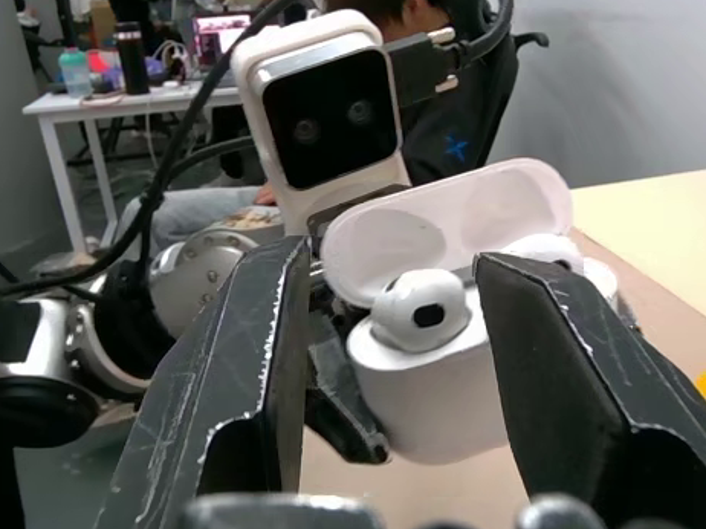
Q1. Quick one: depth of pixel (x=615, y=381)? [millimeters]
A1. About 63 millimeters

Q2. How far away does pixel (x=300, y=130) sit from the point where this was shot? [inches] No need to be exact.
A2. About 7 inches

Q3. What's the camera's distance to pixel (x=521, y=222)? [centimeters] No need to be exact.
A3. About 16 centimeters

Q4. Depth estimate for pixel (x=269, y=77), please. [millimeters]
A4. About 167 millimeters

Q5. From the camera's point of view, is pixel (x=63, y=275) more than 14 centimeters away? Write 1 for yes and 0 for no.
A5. 1

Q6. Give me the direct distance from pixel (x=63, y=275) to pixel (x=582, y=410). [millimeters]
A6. About 297 millimeters

